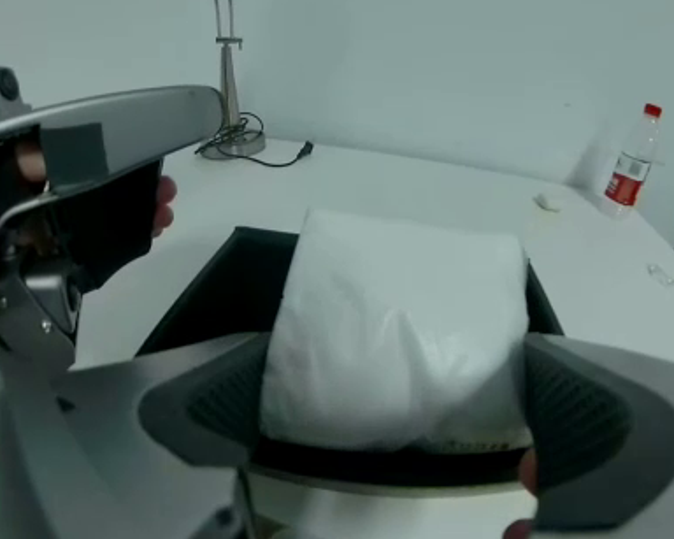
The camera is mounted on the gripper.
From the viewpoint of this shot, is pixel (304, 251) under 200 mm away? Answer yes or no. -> Yes
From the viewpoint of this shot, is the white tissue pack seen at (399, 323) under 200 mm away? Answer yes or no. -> Yes
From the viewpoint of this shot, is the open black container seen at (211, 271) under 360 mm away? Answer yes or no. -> Yes
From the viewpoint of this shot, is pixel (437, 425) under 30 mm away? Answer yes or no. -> No
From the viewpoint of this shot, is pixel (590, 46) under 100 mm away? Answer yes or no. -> No
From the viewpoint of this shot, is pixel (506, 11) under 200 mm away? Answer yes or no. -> No
